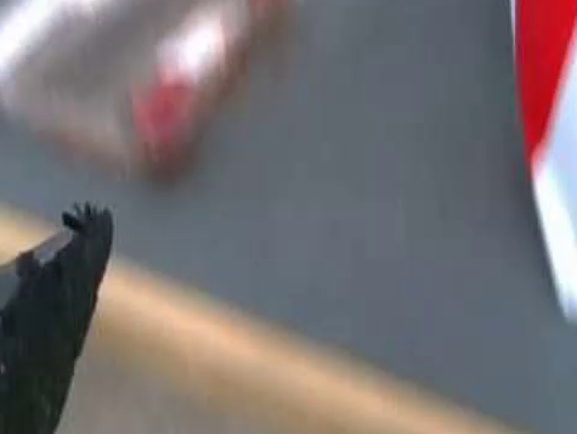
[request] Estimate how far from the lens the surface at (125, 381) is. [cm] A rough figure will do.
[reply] 120 cm
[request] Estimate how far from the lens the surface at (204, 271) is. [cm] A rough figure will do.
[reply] 26 cm
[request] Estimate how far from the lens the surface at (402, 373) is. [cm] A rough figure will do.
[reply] 22 cm
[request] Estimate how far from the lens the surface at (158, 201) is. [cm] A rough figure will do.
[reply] 29 cm
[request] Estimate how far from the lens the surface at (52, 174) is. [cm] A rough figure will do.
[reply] 31 cm
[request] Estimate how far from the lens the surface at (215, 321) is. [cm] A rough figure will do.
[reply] 24 cm
